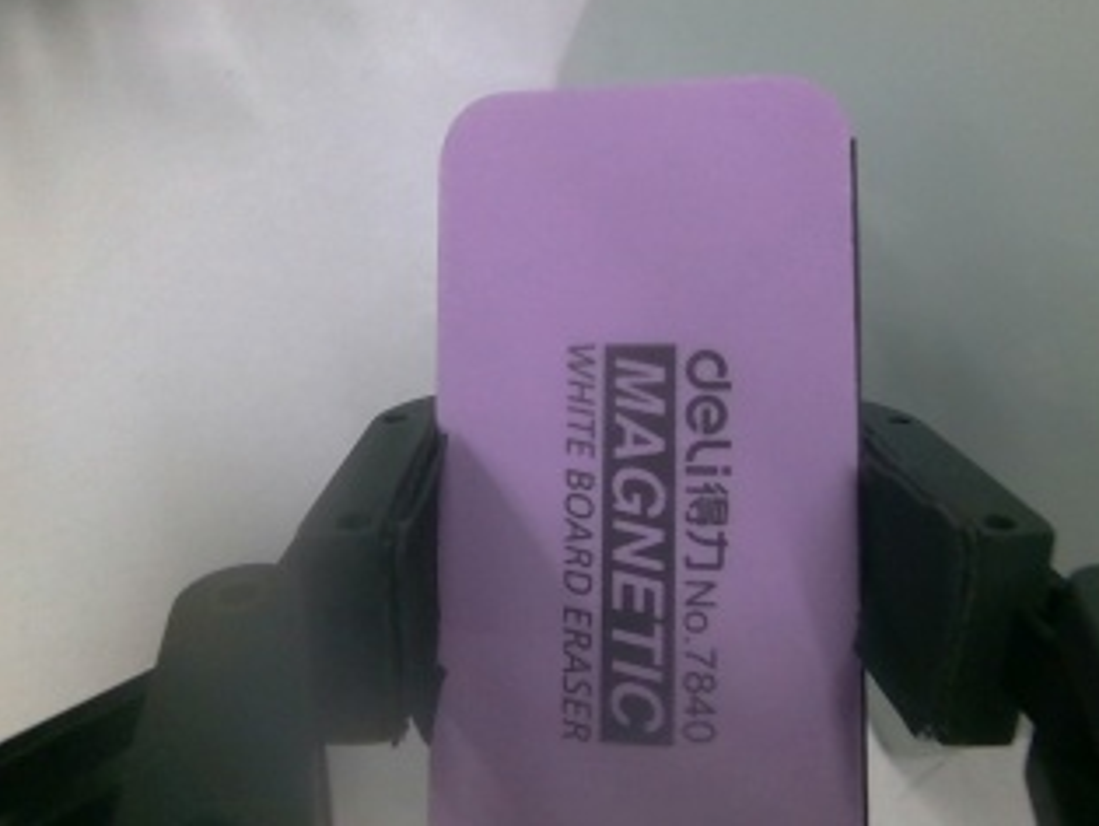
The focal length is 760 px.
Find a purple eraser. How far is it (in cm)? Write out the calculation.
Position in the image: (649, 397)
Edge pixels: (449, 451), (855, 451)
Apparent span = 855 - 449 = 406 px
True span ≈ 4.2 cm
Distance = focal length × true span / apparent span = 760 × 4.2 / 406 = 7.9 cm
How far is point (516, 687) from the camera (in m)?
0.08
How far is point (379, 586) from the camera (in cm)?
6.7
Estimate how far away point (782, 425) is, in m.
0.08
